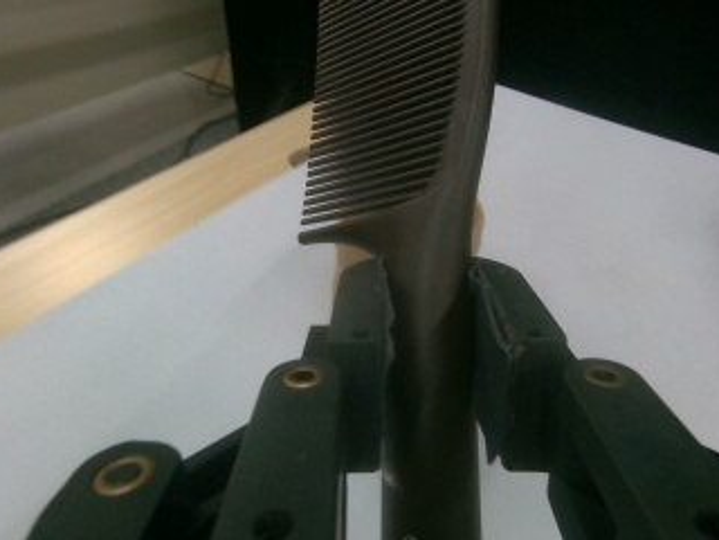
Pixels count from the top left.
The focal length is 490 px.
Tell me whether pixel <113, 55> is closer to the camera than pixel <654, 172>.
no

Which of these is closer to the viewer: pixel <117, 142> or pixel <365, 131>?
pixel <365, 131>

I'd like the distance from the camera to pixel <497, 318>. (Unit: centimeters) Number only.
8.3

please estimate depth for pixel <535, 120>
(Unit: centimeters) Number only.
50.3

Give the depth of pixel <392, 75> relative to the camera. (Unit: centimeters) Number only.
10.8

